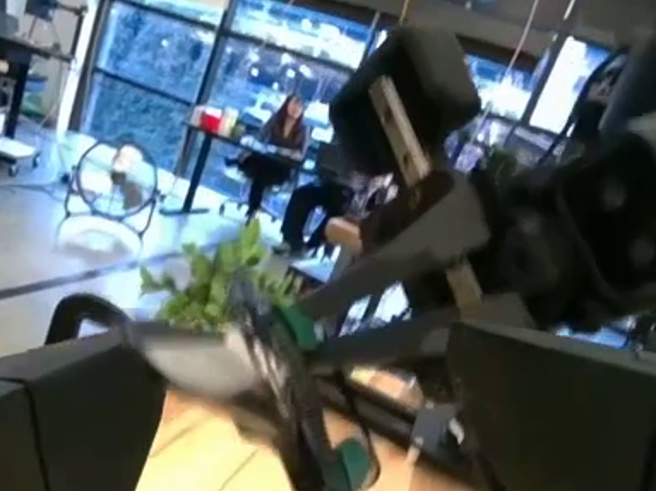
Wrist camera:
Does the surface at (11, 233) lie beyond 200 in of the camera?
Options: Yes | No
No

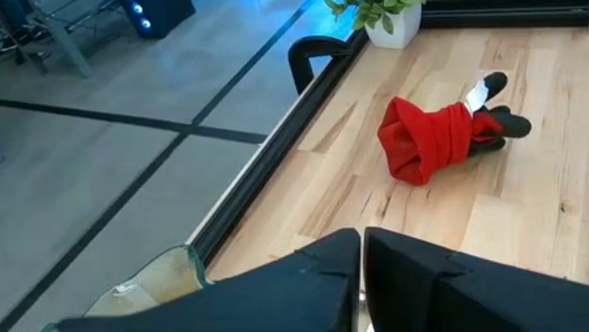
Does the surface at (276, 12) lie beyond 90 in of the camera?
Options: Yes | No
Yes

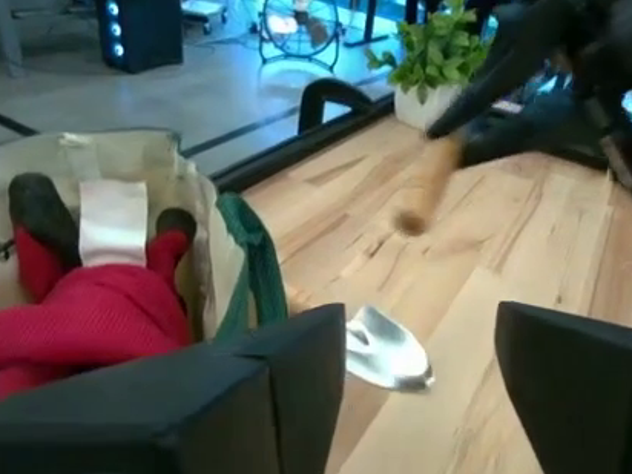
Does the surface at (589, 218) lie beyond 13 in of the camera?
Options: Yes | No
Yes

